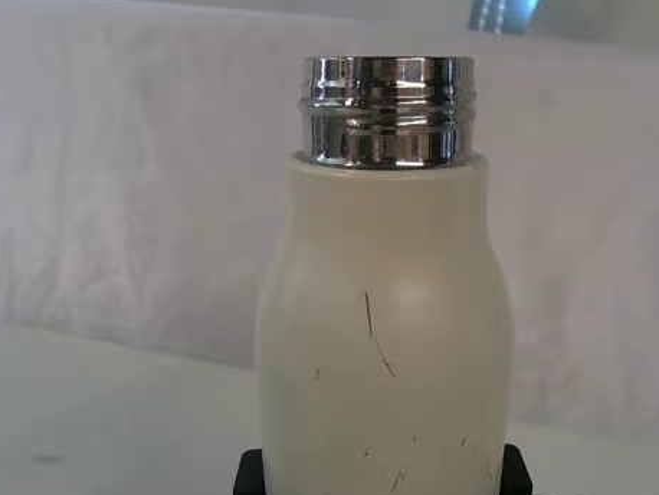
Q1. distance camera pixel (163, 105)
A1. That's 54.0 centimeters.

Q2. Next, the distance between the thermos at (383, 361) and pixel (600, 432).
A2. 49.7 centimeters

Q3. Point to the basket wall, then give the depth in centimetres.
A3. The camera can't see the basket wall from here.

